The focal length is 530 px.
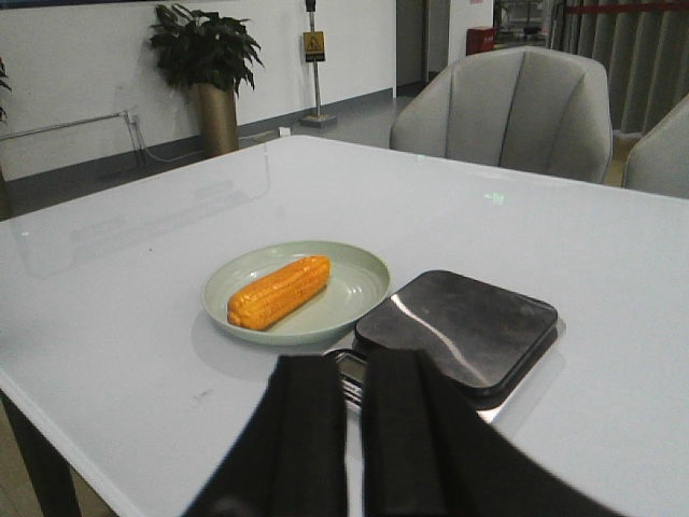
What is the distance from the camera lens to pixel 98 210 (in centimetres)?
85.9

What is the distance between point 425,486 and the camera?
0.241ft

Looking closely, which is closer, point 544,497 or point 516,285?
point 544,497

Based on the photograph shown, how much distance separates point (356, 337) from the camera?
45.6cm

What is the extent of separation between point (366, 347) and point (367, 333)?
0.01 meters

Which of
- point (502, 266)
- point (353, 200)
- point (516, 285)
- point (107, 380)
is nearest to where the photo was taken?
point (107, 380)

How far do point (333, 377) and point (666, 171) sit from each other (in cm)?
108.6

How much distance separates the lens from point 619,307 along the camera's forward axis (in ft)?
1.76

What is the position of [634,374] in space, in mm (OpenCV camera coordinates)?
(244, 107, 445)

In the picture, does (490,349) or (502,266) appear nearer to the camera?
(490,349)

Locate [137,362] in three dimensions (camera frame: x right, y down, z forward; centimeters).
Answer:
(-18.9, 10.8, 49.4)

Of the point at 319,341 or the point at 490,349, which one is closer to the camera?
the point at 490,349

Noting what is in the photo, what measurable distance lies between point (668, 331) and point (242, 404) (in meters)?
0.39

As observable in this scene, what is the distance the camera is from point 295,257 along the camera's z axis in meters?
0.64

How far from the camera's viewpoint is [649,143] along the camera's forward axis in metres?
0.99

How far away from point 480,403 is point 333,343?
155mm

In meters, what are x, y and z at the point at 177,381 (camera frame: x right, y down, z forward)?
(-0.144, 0.119, 0.467)

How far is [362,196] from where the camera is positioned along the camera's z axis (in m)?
0.86

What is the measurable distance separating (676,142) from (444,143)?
479 millimetres

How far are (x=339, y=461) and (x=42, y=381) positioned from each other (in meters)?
0.49

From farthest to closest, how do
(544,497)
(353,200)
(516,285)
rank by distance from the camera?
(353,200)
(516,285)
(544,497)

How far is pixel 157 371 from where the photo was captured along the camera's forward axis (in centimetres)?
48.1

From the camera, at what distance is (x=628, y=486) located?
35.0 cm
